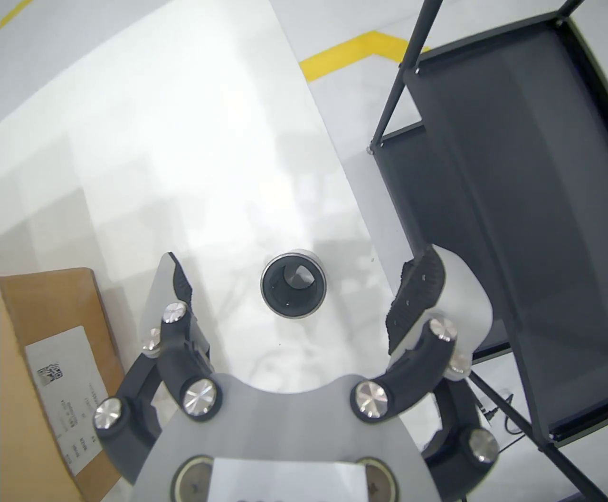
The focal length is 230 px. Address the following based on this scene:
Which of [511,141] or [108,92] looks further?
[511,141]

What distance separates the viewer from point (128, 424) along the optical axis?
0.06m

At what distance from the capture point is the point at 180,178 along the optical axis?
259 mm

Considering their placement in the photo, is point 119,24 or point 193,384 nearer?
point 193,384

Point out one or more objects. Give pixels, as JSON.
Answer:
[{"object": "small dark cylinder", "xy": [292, 289]}]

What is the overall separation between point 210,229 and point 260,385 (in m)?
0.18

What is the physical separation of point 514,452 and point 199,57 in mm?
1442

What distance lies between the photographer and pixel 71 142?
0.910 feet

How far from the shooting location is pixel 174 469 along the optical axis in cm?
4.9

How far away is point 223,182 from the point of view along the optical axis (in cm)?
25.2

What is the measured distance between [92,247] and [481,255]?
63.0cm

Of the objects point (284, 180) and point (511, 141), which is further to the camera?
point (511, 141)

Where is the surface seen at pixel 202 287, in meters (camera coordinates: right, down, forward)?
(-0.106, 0.049, 0.259)

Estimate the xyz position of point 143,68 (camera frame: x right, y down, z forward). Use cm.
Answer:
(-18.7, -21.8, 26.4)

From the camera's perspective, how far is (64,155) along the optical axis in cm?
27.9

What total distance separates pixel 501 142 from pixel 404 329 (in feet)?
1.78

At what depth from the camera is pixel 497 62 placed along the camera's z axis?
16.01 inches

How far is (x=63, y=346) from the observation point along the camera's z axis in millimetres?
217
